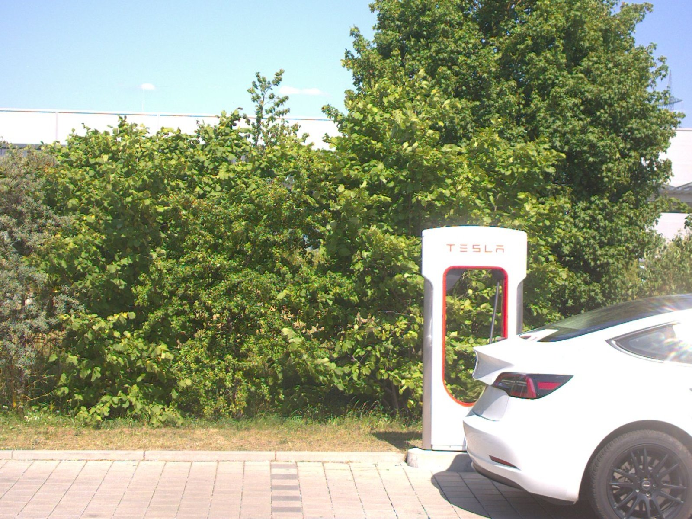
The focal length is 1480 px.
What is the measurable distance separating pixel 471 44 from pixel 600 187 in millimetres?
2215

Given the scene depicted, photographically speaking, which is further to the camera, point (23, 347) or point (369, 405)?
point (369, 405)

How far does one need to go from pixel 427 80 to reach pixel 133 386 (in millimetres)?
4081

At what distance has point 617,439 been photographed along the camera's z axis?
8776mm

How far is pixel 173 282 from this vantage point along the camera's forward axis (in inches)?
520

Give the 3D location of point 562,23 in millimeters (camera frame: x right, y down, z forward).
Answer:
(2298, -2492, 15794)

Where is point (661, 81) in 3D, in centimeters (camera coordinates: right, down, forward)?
(345, -193, 1625)

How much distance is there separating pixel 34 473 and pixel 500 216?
457cm

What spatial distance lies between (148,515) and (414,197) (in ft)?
17.0

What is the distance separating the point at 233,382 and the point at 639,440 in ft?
18.0

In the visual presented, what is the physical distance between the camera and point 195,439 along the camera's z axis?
12422 millimetres

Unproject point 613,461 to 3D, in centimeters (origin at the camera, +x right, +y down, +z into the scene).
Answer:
(159, 120, 889)

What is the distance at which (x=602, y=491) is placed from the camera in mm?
8919

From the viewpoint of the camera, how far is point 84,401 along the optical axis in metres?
13.3

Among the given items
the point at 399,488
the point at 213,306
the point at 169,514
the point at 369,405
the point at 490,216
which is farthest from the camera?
the point at 369,405

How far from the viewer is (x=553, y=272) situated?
13.6 metres

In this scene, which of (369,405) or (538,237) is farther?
(369,405)

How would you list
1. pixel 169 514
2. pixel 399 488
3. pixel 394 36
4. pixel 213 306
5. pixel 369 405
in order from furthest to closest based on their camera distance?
pixel 394 36
pixel 369 405
pixel 213 306
pixel 399 488
pixel 169 514

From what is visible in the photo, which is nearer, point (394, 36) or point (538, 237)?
point (538, 237)

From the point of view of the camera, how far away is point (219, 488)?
10315 millimetres

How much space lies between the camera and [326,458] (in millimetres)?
11379

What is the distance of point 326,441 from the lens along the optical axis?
12476 mm

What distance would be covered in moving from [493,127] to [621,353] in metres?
7.02
